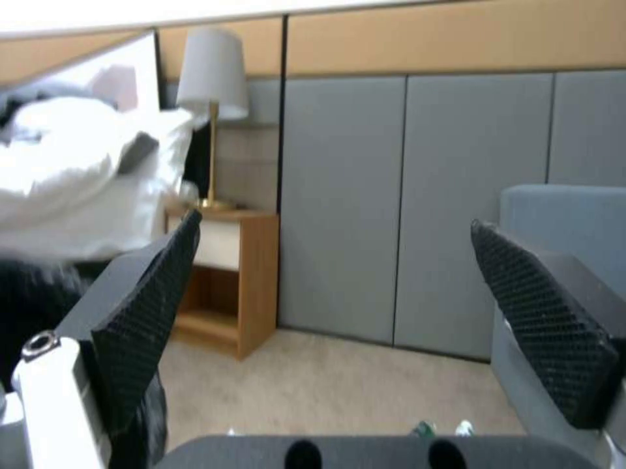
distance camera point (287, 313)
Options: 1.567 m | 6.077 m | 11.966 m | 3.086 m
1.567 m

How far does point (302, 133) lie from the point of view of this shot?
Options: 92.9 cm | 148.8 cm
148.8 cm

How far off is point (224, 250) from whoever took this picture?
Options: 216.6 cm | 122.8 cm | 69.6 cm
122.8 cm

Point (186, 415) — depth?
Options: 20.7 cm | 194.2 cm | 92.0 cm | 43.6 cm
92.0 cm

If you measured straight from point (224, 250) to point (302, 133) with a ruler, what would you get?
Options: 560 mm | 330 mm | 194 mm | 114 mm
560 mm

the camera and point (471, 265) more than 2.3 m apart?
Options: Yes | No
No

